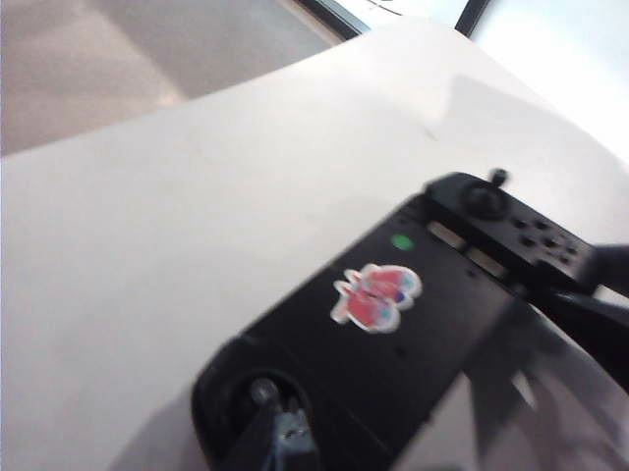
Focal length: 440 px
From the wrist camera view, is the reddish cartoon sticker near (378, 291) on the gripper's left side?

no

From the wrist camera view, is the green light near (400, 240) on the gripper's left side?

no

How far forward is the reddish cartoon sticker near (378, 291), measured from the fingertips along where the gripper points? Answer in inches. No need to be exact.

5 inches

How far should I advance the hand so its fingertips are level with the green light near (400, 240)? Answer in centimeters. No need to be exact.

15 centimeters

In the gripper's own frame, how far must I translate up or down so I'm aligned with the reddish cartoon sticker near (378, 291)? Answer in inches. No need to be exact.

2 inches down

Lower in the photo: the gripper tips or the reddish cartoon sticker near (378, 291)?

the gripper tips

